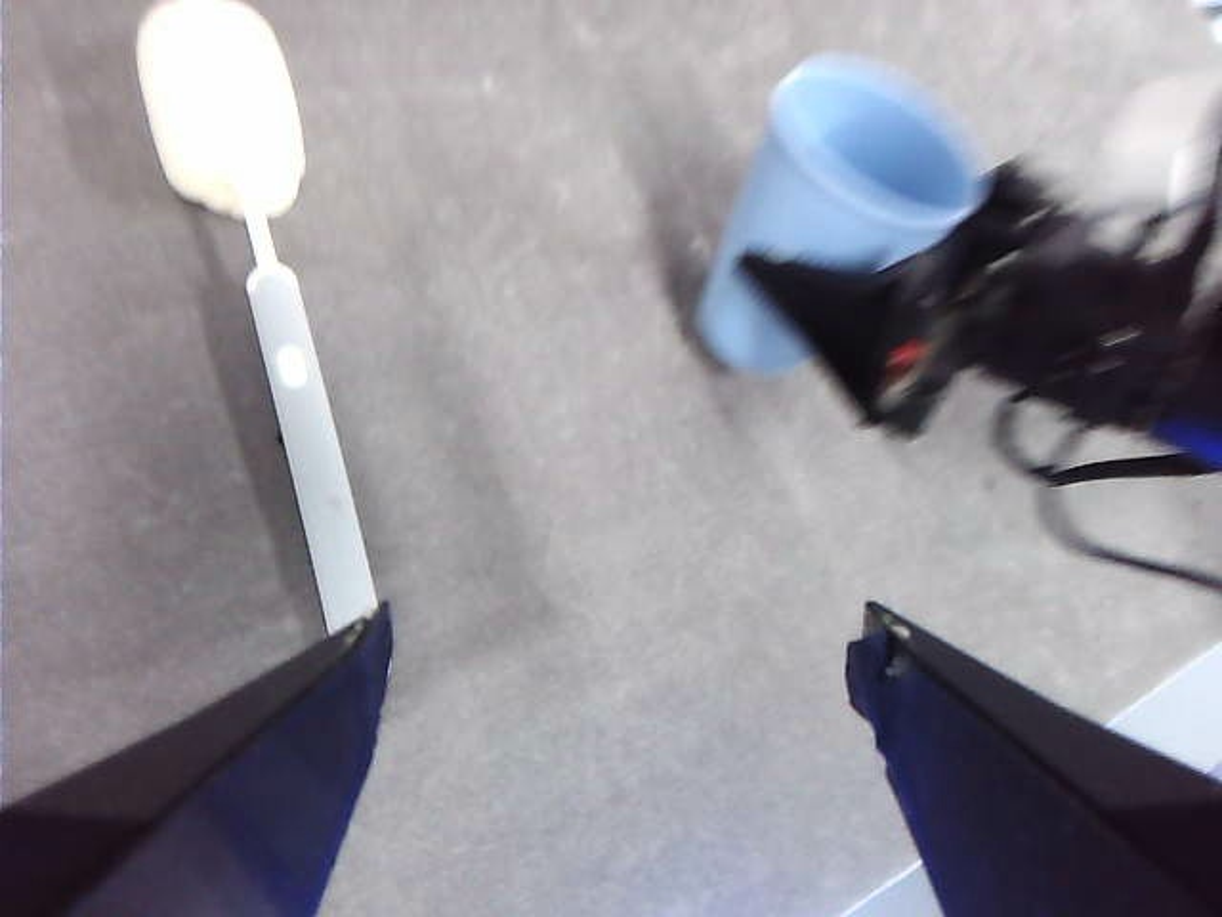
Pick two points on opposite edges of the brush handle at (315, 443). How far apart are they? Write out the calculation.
Actual size ≈ 1.8 cm
Opposite edges: (286, 451), (336, 439)
Apparent size = √((336 - 286)² + (451 - 439)²) = 51 px
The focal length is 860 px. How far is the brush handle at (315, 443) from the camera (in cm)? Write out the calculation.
Depth = focal length · actual size / apparent size = 860 · 1.8 / 51 = 30.4 cm
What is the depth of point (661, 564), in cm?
37.7
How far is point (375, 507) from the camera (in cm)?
34.1
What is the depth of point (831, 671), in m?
0.386
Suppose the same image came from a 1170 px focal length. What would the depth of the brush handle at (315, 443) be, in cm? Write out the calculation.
Depth = focal length · actual size / apparent size = 1170 · 1.8 / 51 = 41.3 cm
